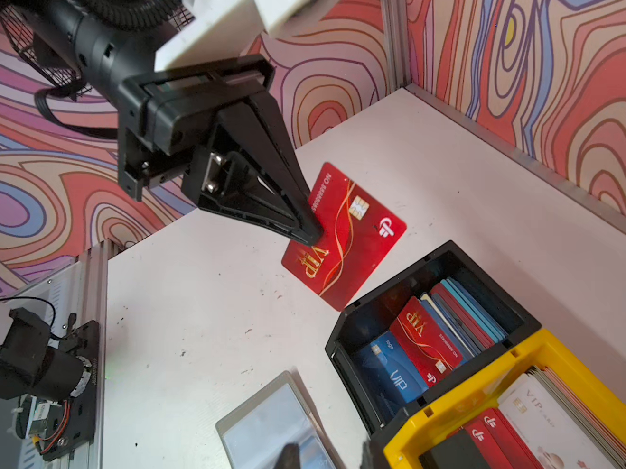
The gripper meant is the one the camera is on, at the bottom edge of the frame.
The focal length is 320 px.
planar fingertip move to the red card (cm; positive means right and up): [1.0, 2.1]
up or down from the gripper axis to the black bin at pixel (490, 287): down
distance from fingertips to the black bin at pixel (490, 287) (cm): 27.4
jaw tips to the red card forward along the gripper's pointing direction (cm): 11.9
